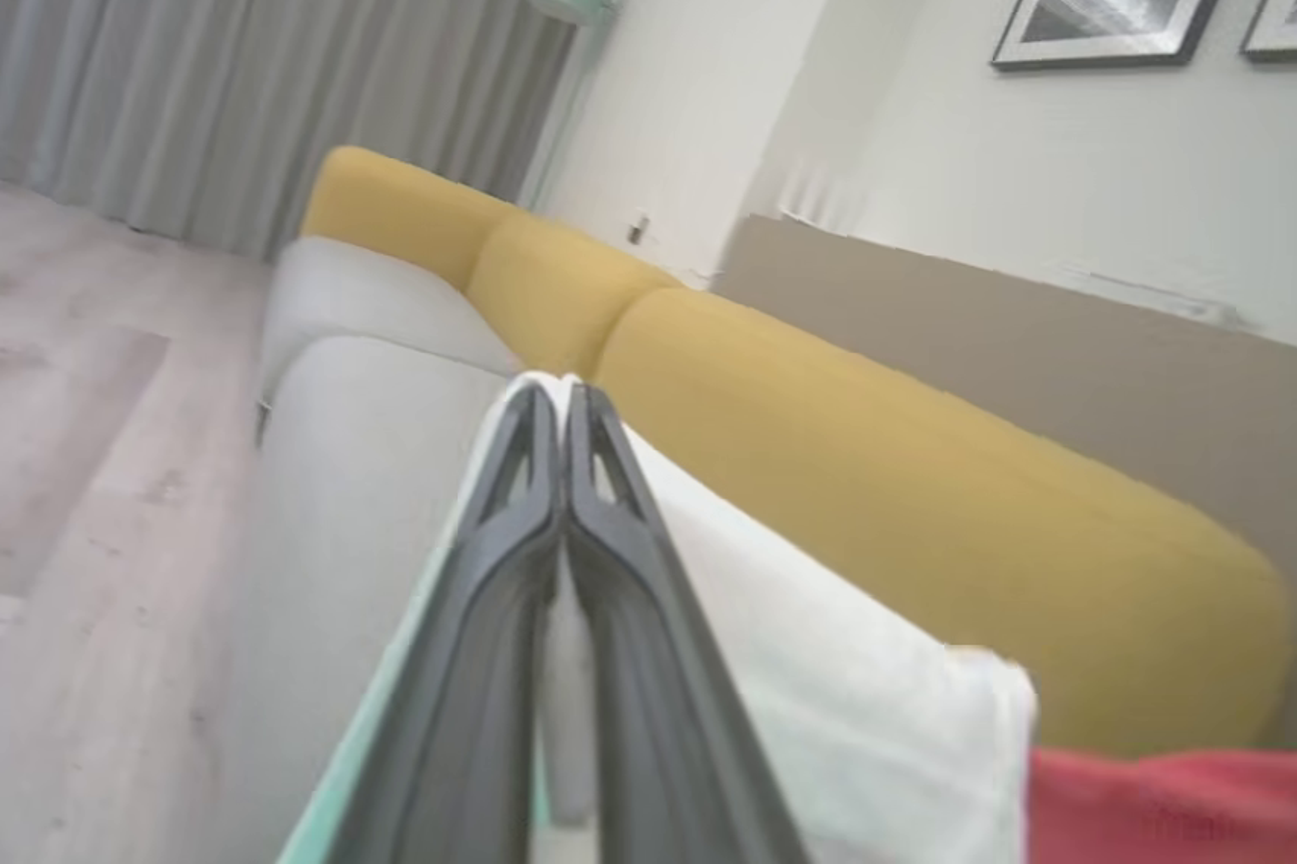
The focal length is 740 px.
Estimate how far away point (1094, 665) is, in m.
0.64
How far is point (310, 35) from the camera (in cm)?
323.1
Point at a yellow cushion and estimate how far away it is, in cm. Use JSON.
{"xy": [1045, 562], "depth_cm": 69.9}
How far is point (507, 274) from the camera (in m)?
2.38
